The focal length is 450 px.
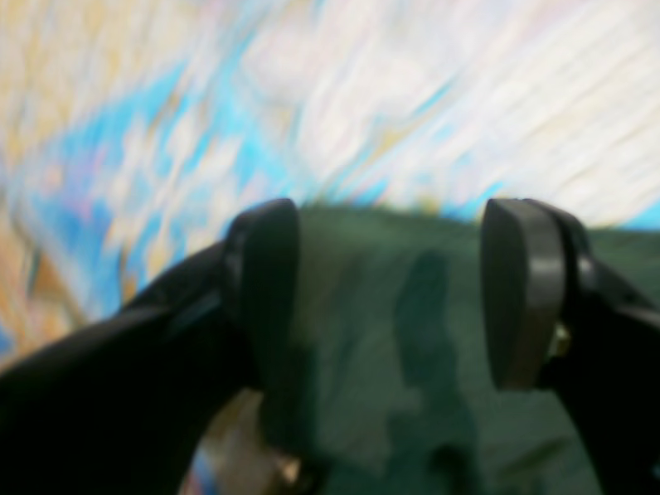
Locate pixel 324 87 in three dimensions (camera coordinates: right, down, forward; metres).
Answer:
(-0.001, -0.070, 0.201)

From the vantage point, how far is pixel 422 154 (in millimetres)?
195

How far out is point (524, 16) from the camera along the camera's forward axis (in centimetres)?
19.9

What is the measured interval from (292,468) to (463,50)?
0.193m

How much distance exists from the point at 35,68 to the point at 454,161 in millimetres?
179

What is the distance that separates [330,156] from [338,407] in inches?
4.10

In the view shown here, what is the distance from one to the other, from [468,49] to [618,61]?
7.3 cm

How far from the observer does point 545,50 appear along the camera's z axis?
19.7cm

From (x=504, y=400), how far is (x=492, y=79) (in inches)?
5.57

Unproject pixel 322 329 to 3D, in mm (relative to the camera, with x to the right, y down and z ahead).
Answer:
(-2, 34, 187)

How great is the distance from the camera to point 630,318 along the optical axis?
66 mm

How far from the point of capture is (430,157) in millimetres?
195

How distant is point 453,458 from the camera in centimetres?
17.3

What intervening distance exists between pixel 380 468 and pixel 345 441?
0.056 feet

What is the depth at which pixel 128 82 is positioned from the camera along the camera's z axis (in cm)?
20.6

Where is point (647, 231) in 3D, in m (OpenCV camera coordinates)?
(0.145, -0.007, 0.185)

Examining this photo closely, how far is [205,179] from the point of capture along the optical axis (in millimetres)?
200

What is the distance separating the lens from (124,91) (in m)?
0.205
